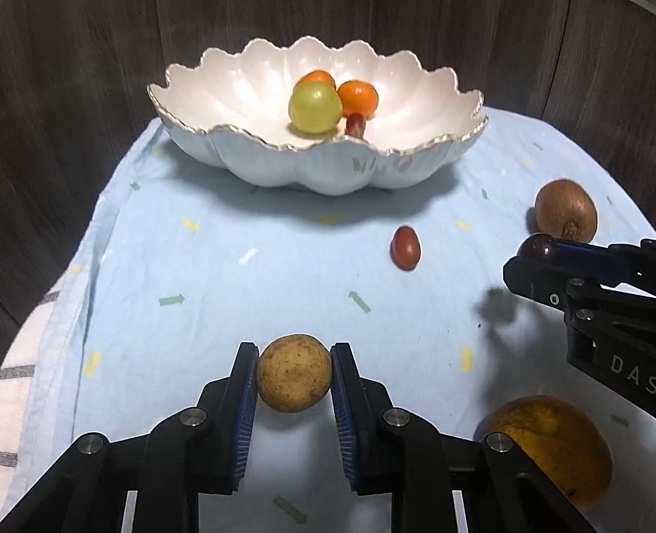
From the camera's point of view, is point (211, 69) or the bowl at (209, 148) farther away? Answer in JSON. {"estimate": "point (211, 69)"}
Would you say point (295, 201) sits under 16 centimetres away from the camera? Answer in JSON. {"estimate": false}
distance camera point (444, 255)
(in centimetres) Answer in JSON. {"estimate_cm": 21.6}
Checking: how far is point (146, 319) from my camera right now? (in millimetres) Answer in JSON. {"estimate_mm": 162}
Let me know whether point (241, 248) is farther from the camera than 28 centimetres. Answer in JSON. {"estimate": false}
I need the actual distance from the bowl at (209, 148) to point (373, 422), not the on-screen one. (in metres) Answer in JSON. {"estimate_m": 0.182}
